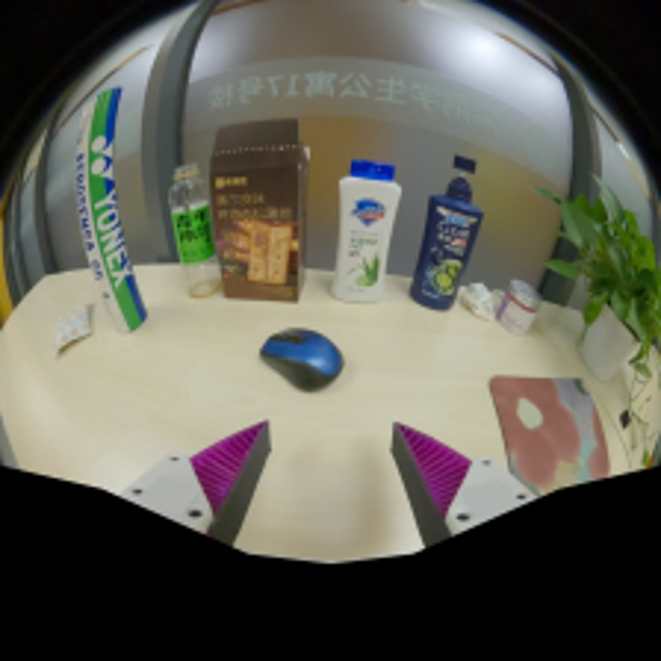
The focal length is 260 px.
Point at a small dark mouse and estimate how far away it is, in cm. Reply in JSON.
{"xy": [305, 358], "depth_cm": 24.7}
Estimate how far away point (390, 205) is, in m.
0.288
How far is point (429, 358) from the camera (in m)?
0.304
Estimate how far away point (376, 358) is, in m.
0.300
